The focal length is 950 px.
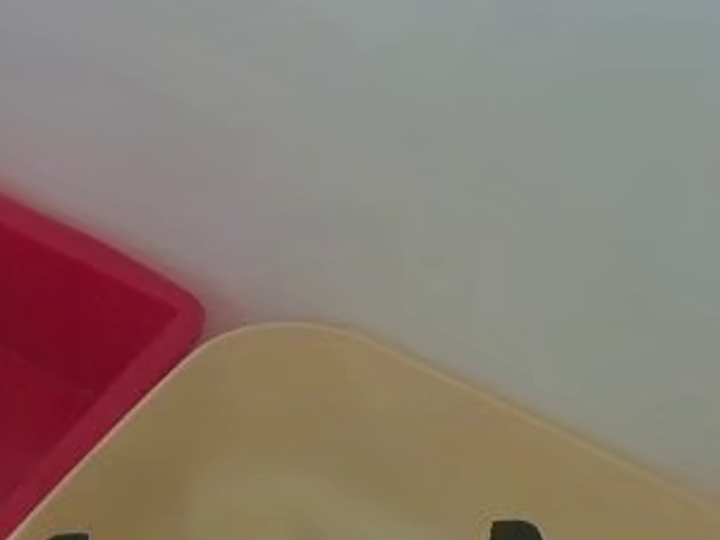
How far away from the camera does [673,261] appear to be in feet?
0.93

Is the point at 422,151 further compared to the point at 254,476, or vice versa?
the point at 254,476

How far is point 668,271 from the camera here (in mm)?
286

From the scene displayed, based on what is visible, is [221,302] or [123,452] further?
[221,302]

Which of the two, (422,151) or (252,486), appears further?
(252,486)

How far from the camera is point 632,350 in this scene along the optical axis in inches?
12.10

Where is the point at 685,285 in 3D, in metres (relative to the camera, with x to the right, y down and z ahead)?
(0.093, 0.005, 0.287)

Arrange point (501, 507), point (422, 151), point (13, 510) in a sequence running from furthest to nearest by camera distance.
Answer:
point (501, 507) > point (422, 151) > point (13, 510)

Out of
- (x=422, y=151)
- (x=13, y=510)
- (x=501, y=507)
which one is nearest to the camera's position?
(x=13, y=510)

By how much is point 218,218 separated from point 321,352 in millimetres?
60

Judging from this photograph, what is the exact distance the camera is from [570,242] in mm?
293

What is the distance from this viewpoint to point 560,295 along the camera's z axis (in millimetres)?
304

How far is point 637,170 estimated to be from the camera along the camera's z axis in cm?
27.3

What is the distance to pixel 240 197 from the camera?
1.075ft

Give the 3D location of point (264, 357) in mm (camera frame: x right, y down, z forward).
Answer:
(-35, 31, 335)

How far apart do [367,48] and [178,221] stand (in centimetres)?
10.4

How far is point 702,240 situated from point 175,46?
16.8 centimetres

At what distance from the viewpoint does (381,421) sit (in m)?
0.34

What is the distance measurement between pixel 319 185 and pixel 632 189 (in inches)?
3.77

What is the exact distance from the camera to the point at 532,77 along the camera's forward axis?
10.63 inches

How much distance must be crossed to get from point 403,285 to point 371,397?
0.148 feet

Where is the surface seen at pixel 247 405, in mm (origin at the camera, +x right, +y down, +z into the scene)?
(-42, 50, 346)

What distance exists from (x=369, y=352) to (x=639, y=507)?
10.3 centimetres
